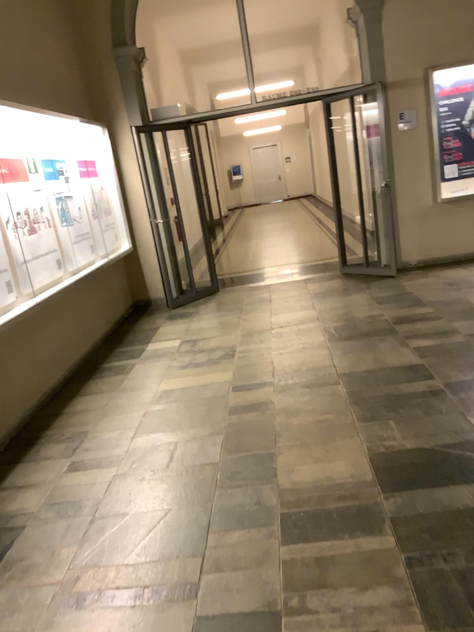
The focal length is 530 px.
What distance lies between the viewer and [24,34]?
4.41 meters

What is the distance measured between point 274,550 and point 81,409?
6.99 ft

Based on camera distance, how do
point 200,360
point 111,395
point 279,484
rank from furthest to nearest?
point 200,360
point 111,395
point 279,484

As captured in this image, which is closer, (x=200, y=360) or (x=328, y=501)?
(x=328, y=501)

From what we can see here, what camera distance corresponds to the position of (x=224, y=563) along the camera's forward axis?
6.82ft

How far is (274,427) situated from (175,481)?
0.69 metres

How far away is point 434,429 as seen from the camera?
2.76m

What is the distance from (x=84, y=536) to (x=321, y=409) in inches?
59.6

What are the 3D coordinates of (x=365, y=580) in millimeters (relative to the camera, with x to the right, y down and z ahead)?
(462, 968, 1888)

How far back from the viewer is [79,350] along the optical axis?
15.4 ft

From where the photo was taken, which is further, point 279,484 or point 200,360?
point 200,360

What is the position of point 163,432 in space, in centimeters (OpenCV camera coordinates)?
(-45, 76, 327)

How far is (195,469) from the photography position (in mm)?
2791

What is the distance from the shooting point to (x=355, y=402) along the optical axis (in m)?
3.22

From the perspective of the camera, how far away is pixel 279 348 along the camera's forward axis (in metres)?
4.37

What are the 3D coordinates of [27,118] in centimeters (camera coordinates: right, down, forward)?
(-171, -156, 432)

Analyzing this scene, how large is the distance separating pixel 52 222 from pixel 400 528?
11.9ft

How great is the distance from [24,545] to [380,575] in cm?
156

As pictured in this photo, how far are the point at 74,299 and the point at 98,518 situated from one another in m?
2.59

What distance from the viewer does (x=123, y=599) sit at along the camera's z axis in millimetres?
1973

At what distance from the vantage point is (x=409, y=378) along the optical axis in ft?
11.3

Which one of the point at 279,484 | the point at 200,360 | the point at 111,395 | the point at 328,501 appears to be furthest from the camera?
the point at 200,360
